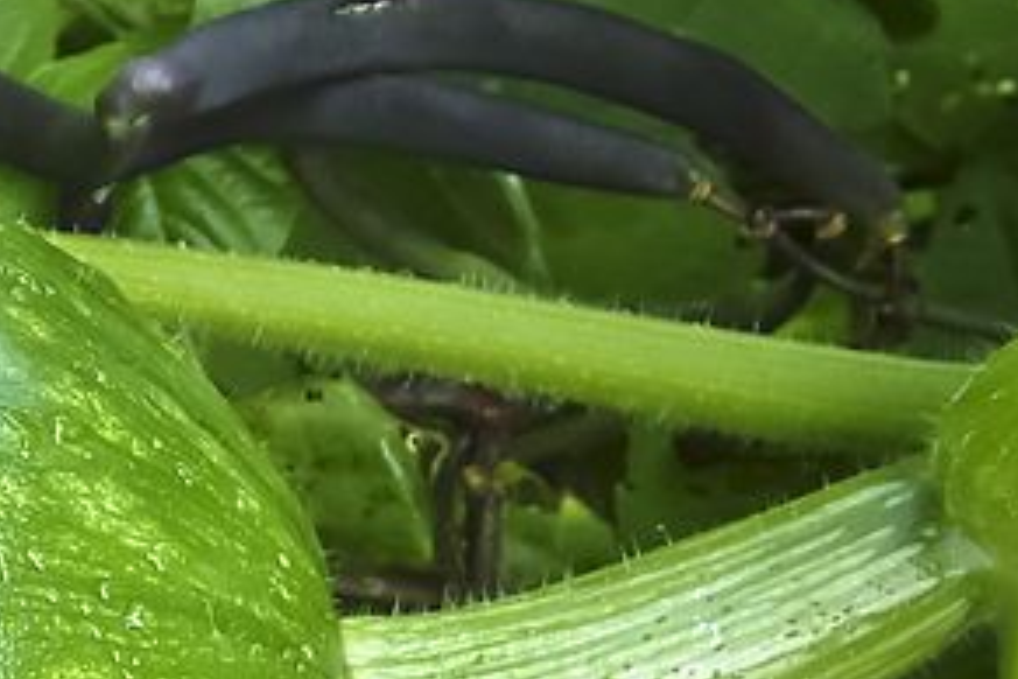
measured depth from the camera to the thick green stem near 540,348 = 48.2 cm
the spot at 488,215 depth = 54.7 cm
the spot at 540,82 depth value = 52.0 cm
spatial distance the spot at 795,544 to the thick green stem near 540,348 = 4.4 cm
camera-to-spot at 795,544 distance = 45.5 cm
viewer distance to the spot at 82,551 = 41.2 cm
